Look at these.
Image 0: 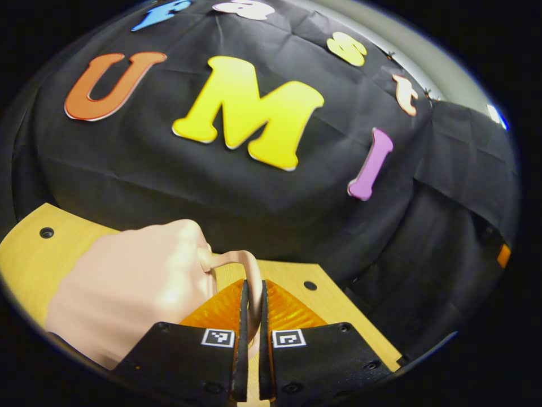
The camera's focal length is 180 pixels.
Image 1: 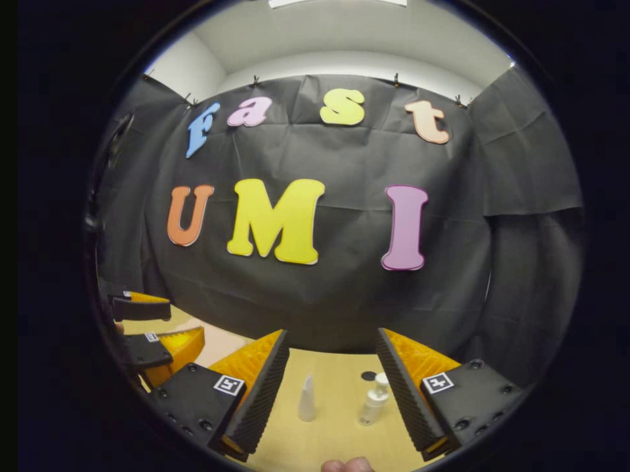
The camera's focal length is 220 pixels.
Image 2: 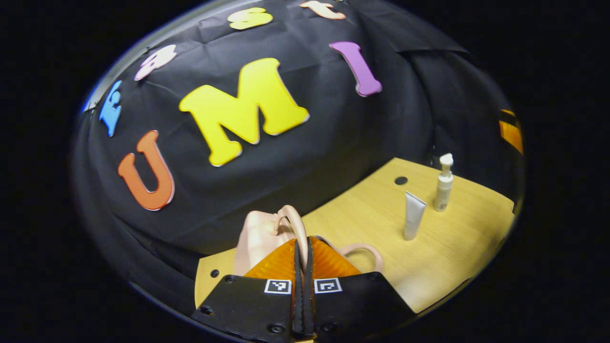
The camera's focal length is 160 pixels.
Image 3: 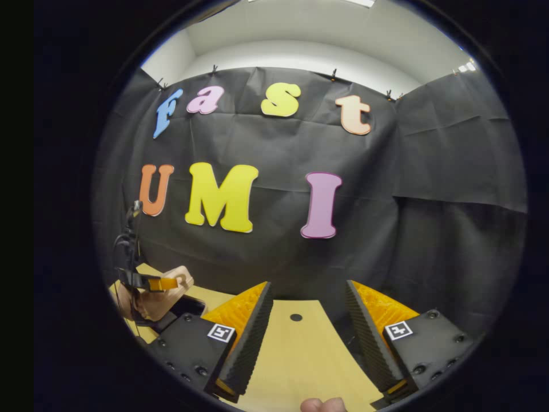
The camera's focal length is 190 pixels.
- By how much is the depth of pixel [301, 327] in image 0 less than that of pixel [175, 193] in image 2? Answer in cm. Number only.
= 32.1
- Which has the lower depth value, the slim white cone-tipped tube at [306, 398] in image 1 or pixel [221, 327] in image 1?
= slim white cone-tipped tube at [306, 398] in image 1
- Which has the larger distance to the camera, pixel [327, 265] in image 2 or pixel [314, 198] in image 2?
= pixel [314, 198] in image 2
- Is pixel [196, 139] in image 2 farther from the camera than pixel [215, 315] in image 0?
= yep
